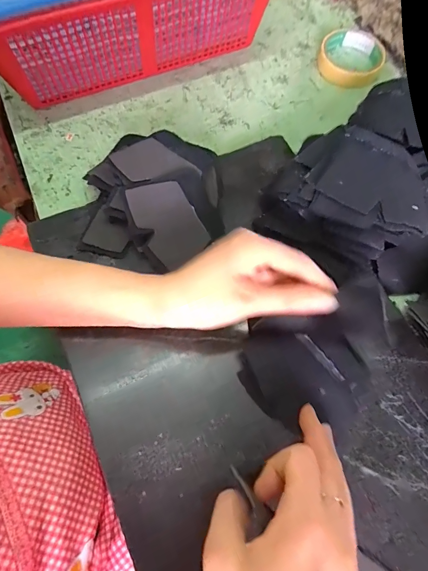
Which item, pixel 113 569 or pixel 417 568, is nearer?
pixel 417 568

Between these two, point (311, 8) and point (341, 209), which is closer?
point (341, 209)

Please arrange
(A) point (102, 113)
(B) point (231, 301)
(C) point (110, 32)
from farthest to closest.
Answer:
(A) point (102, 113) → (C) point (110, 32) → (B) point (231, 301)

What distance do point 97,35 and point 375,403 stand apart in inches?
18.17

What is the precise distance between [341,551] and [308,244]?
8.64 inches

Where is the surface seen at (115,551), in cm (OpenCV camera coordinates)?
(-9.5, 25.7, 31.5)

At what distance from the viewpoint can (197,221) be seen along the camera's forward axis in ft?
1.01

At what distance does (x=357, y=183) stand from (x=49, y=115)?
38.5cm

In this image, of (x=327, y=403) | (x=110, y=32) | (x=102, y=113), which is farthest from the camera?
(x=102, y=113)

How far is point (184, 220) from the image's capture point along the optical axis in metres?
0.31

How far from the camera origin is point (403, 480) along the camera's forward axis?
0.865 feet

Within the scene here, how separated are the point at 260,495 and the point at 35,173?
1.305 ft

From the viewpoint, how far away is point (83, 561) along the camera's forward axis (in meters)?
0.30

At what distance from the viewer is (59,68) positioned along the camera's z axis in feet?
1.22

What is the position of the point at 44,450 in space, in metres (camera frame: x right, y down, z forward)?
(-0.166, 0.162, 0.320)

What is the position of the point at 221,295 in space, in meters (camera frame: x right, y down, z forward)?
(0.005, 0.007, 0.229)

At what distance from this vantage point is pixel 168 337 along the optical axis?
0.971 ft

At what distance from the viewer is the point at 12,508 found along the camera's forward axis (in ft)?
0.92

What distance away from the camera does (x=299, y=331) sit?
27.5 cm

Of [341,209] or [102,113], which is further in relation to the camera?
[102,113]

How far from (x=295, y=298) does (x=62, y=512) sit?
290mm

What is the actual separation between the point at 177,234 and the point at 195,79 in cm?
27.1

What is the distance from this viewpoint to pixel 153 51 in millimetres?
405
